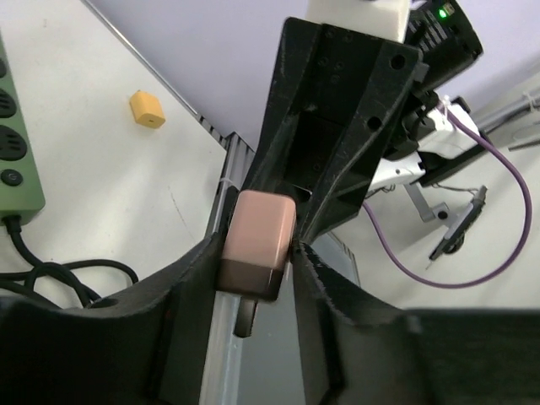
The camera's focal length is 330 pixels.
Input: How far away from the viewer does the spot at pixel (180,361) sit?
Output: 84 mm
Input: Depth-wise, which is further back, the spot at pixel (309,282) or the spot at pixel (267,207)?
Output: the spot at pixel (267,207)
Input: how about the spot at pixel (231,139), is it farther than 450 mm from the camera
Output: yes
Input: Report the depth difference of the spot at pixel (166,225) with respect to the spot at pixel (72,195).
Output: 95 mm
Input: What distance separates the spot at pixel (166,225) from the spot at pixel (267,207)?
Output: 333 mm
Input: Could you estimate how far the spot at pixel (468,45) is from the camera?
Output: 225 mm
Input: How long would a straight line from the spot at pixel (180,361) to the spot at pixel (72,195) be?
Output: 328 mm
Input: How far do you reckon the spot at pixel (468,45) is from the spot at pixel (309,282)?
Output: 224 mm
